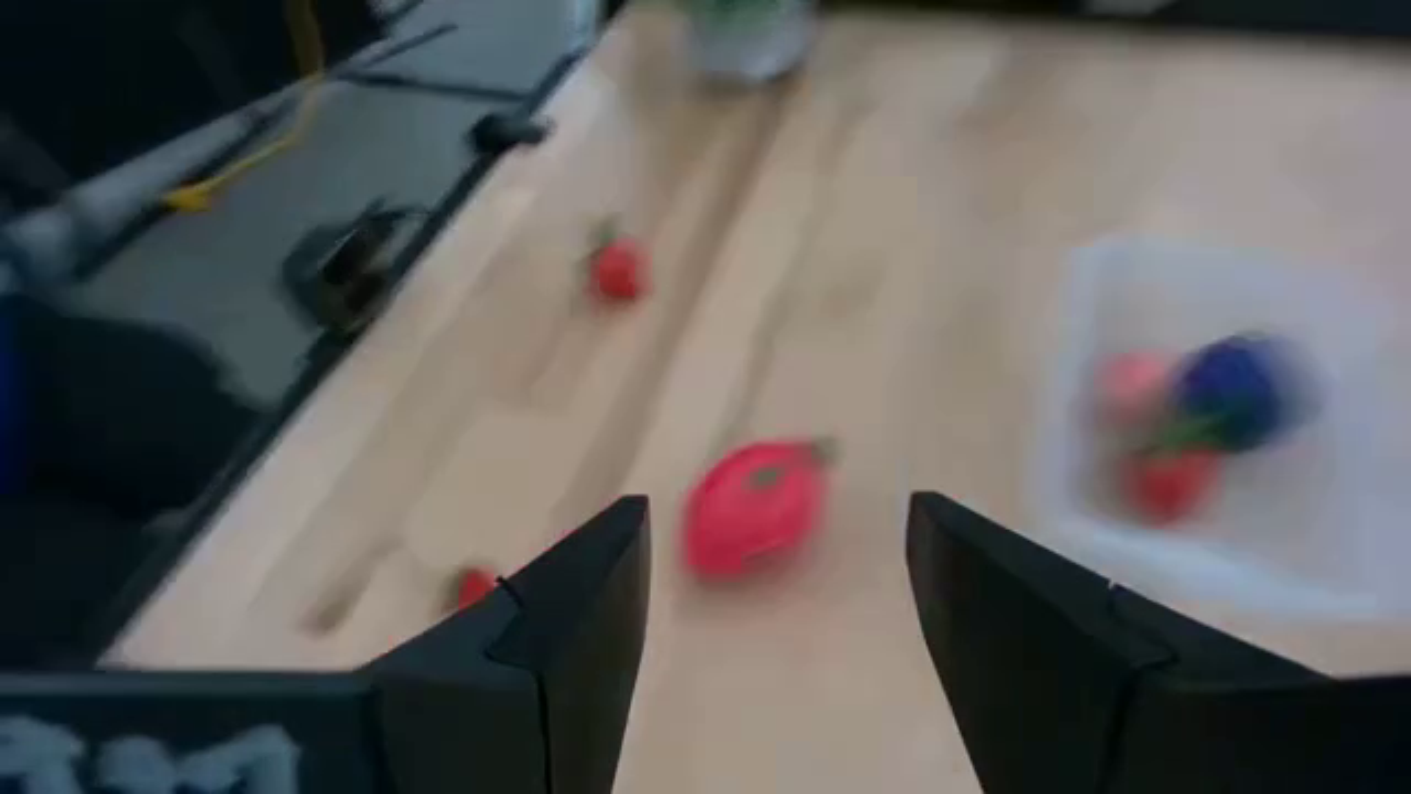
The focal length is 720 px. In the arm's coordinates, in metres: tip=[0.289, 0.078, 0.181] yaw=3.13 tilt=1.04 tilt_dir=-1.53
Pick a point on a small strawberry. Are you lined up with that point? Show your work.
Small strawberry: pixel (620, 261)
Going straight down, the gripper lands at: (785, 786)
Gap right in the image ≈ -0.077 m
Gap up in the image ≈ 0.258 m
Image right, in the arm's axes = (cos(yaw), sin(yaw)) = (cos(3.13), sin(3.13)) = (-1.000, 0.012)
Image up, in the arm's axes = (-sin(yaw), cos(yaw)) = (-0.012, -1.000)
Move = gap right × image right + gap up × image up = -0.077 × (-1.000, 0.012) + 0.258 × (-0.012, -1.000) = (0.074, -0.259) m
New position = tip + move = (0.289, 0.078) + (0.074, -0.259) = (0.363, -0.181) m
Length of the move = √(0.074² + (-0.259)²) = 0.269 m
Lined up (within 0.02 m)? 0.269 ≥ 0.02, so no
